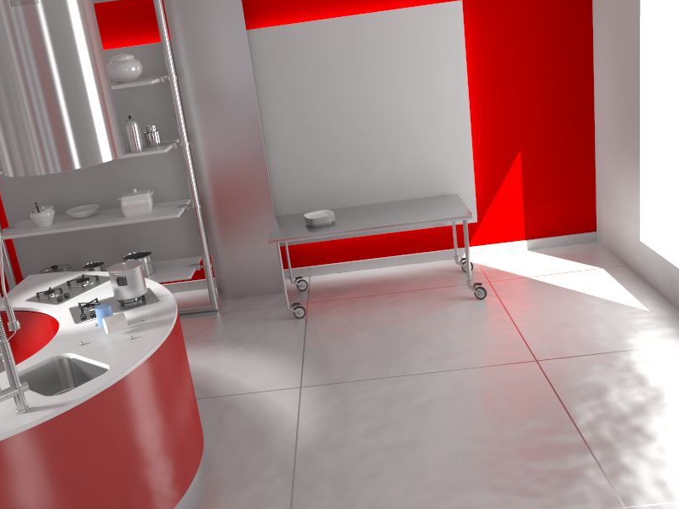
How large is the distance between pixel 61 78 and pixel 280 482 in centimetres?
229

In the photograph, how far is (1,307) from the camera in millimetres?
4295

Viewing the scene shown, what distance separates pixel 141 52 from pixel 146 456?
374cm

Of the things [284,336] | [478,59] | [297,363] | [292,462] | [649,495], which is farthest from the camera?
[478,59]

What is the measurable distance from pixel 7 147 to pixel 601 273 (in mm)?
4465

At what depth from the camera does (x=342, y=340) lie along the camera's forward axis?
5.43 metres

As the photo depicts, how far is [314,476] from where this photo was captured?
12.6ft

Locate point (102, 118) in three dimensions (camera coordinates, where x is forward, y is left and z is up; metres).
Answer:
(3.87, 1.22, 0.70)

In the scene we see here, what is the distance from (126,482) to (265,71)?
3763 millimetres

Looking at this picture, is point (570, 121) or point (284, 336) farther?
point (570, 121)

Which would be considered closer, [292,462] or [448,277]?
[292,462]

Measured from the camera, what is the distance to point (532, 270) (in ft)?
20.8

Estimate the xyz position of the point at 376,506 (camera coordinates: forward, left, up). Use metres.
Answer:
(3.55, -0.17, -1.19)

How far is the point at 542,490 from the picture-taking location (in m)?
3.52

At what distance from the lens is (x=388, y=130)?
6237 mm

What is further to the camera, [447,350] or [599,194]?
[599,194]

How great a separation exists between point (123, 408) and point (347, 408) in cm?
161

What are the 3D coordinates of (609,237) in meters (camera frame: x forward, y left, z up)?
(6.50, -2.30, 0.15)

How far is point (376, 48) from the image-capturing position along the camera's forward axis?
19.8ft

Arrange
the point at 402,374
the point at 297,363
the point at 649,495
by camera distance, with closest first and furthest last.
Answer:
the point at 649,495 < the point at 402,374 < the point at 297,363

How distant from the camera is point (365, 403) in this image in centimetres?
451

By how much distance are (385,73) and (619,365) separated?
292 cm

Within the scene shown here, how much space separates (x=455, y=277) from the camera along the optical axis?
640 cm
